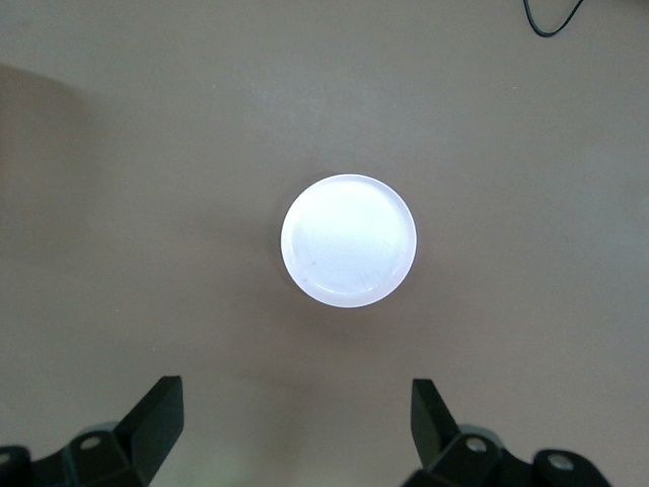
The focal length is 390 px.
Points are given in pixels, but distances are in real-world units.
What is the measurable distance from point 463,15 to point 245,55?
289mm

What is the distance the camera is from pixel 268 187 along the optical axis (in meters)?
0.545

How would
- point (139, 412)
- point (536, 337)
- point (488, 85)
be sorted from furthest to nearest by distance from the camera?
1. point (536, 337)
2. point (488, 85)
3. point (139, 412)

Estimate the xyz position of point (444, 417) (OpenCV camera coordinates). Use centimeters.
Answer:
(3.6, 5.2, 11.8)

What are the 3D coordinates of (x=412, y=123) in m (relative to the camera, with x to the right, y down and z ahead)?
(0.115, -0.165, 0.530)

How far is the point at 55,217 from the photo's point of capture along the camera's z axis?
0.552 m

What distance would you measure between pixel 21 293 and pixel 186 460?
0.355 m

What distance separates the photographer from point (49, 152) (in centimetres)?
53.6

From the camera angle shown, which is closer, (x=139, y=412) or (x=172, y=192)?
(x=139, y=412)

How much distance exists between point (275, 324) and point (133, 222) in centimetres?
24.9

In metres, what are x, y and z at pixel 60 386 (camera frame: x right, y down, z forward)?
(-0.410, 0.217, 0.598)

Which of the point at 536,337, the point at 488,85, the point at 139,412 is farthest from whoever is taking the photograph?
the point at 536,337

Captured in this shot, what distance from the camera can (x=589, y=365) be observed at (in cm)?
59.2

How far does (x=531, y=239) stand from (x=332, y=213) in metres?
0.288

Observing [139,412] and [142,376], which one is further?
[142,376]

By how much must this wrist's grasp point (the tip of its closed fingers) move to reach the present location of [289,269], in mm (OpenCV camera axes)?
(-42, -26, 390)

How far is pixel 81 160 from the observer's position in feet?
1.766

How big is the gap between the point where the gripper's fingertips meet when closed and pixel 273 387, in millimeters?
468

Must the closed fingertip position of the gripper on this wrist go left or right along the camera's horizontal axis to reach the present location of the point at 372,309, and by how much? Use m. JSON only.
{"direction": "right", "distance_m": 0.078}

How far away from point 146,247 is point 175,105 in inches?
7.96

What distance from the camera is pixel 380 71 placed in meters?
0.518

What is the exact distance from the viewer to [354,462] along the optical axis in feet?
2.036

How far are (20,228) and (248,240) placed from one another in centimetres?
32.6

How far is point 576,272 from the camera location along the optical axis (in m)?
0.566

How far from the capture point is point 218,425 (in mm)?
610

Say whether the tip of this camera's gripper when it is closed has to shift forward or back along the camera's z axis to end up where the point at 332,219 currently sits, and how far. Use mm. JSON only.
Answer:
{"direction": "forward", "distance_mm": 382}

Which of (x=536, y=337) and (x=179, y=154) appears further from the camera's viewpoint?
(x=536, y=337)
